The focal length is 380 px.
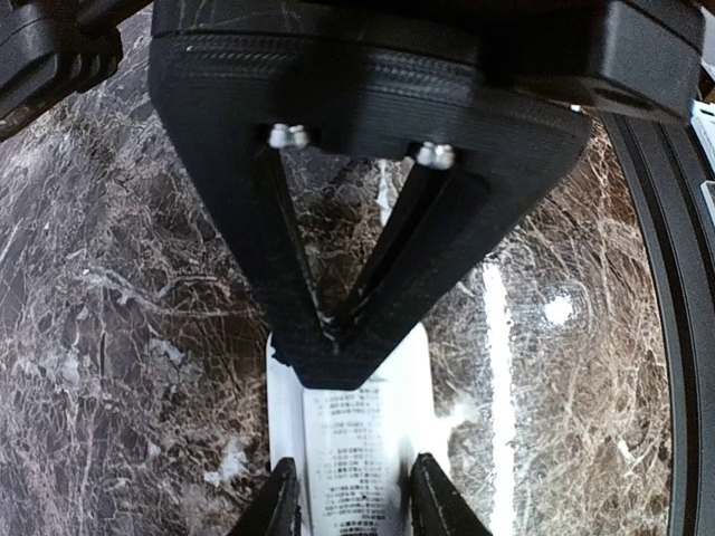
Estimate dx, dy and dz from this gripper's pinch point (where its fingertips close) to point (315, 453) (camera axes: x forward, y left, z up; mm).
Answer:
(-2, 11, 7)

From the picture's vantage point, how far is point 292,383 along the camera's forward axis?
11.4 centimetres

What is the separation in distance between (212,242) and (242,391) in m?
0.058

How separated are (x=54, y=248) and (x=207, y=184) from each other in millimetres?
152

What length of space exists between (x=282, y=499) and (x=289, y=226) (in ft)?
0.187

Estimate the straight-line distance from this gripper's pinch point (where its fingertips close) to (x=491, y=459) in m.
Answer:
0.049

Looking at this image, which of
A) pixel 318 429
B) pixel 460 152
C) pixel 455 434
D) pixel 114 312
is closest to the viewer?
pixel 460 152

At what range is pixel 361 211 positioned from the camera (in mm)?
143

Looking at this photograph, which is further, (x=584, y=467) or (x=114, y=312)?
(x=114, y=312)

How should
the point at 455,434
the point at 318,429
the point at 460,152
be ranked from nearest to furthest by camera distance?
the point at 460,152 < the point at 318,429 < the point at 455,434

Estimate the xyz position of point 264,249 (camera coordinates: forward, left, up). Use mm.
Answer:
(65, 14, 3)

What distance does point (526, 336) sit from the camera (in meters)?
0.124

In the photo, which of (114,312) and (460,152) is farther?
(114,312)

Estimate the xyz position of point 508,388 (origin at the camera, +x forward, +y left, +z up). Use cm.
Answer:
(11.8, -5.4, -4.0)

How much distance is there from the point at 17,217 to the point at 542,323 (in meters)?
0.260

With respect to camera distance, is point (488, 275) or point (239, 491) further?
point (488, 275)

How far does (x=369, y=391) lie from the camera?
95 millimetres

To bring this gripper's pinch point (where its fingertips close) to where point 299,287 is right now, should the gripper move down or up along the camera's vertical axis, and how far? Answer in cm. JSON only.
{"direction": "up", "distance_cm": 5.1}

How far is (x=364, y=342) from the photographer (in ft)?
0.270

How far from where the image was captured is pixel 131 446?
0.116 meters

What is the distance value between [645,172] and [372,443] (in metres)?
0.177

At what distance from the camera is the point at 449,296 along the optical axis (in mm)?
130

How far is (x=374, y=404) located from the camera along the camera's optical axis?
94 millimetres

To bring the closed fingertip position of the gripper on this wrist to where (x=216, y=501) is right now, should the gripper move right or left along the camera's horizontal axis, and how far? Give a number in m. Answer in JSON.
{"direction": "left", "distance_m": 0.047}

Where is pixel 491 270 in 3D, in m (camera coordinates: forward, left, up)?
(0.133, -0.052, 0.000)

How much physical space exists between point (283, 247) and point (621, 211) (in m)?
0.153

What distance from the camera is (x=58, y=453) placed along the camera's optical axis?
0.373 ft
